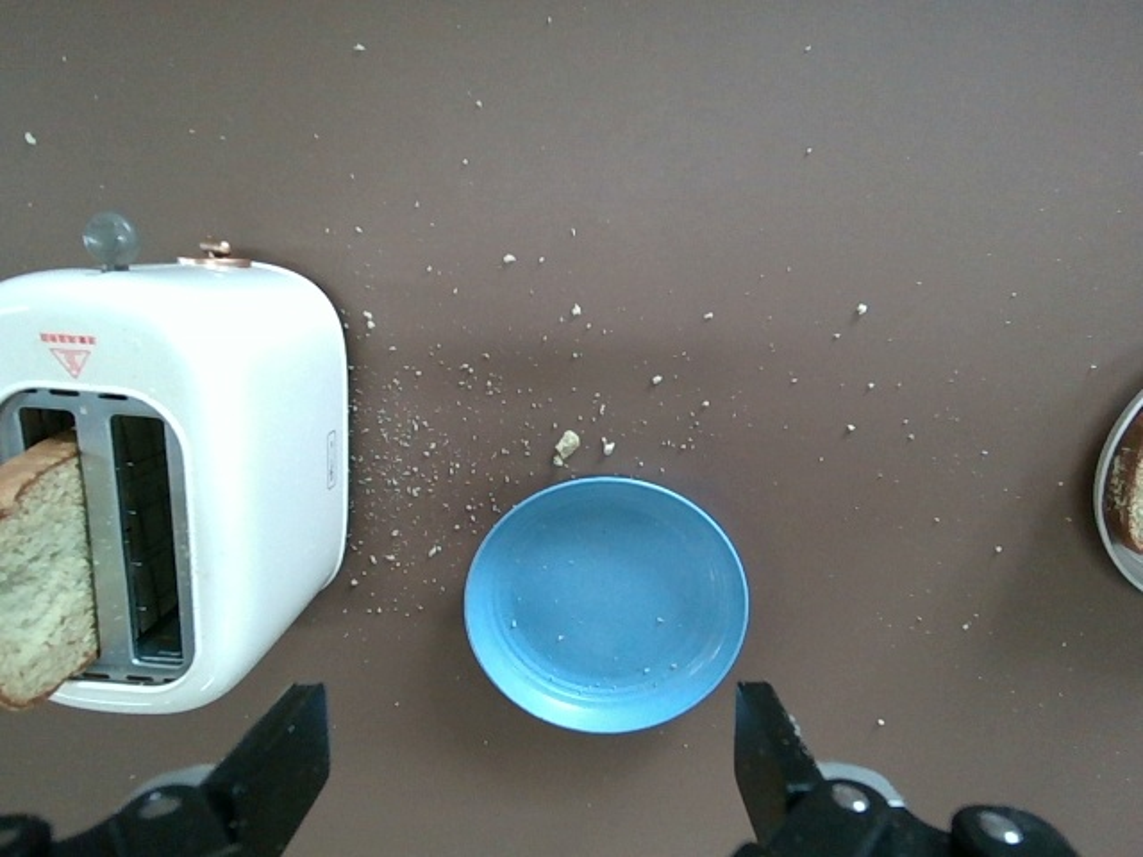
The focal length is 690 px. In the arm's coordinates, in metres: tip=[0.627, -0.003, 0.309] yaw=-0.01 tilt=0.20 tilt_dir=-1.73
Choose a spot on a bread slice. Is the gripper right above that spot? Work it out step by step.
Bread slice: at (49, 641)
Where the gripper would land: (575, 397)
Offset right in the picture: about -0.235 m
Offset up in the picture: about -0.068 m
Picture right, in the arm's axes = (cos(yaw), sin(yaw)) = (cos(-0.01), sin(-0.01)) = (1.000, -0.010)
Picture up, in the arm's axes = (-sin(yaw), cos(yaw)) = (0.010, 1.000)
Move = offset right * picture right + offset up * picture up = -0.235 * (1.000, -0.010) + (-0.068) * (0.010, 1.000) = (-0.236, -0.066) m
New position = tip + move = (0.627, -0.003) + (-0.236, -0.066) = (0.391, -0.069) m
Distance to move = sqrt((-0.236)^2 + (-0.066)^2) = 0.245 m
Lined up (within 0.02 m)? 0.245 >= 0.02, so no
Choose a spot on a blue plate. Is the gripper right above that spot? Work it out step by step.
Blue plate: at (609, 602)
Where the gripper would land: (575, 397)
Offset right in the picture: about 0.023 m
Offset up in the picture: about -0.151 m
Picture right, in the arm's axes = (cos(yaw), sin(yaw)) = (cos(-0.01), sin(-0.01)) = (1.000, -0.010)
Picture up, in the arm's axes = (-sin(yaw), cos(yaw)) = (0.010, 1.000)
Move = offset right * picture right + offset up * picture up = 0.023 * (1.000, -0.010) + (-0.151) * (0.010, 1.000) = (0.021, -0.151) m
New position = tip + move = (0.627, -0.003) + (0.021, -0.151) = (0.648, -0.154) m
Distance to move = sqrt(0.021^2 + (-0.151)^2) = 0.152 m
Lined up (within 0.02 m)? 0.152 >= 0.02, so no
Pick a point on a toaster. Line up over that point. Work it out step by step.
Toaster: at (197, 374)
Where the gripper would land: (575, 397)
Offset right in the picture: about -0.163 m
Offset up in the picture: about 0.049 m
Picture right, in the arm's axes = (cos(yaw), sin(yaw)) = (cos(-0.01), sin(-0.01)) = (1.000, -0.010)
Picture up, in the arm's axes = (-sin(yaw), cos(yaw)) = (0.010, 1.000)
Move = offset right * picture right + offset up * picture up = -0.163 * (1.000, -0.010) + 0.049 * (0.010, 1.000) = (-0.163, 0.051) m
New position = tip + move = (0.627, -0.003) + (-0.163, 0.051) = (0.464, 0.048) m
Distance to move = sqrt((-0.163)^2 + 0.051^2) = 0.171 m
Already lined up (within 0.02 m)? 0.171 >= 0.02, so no
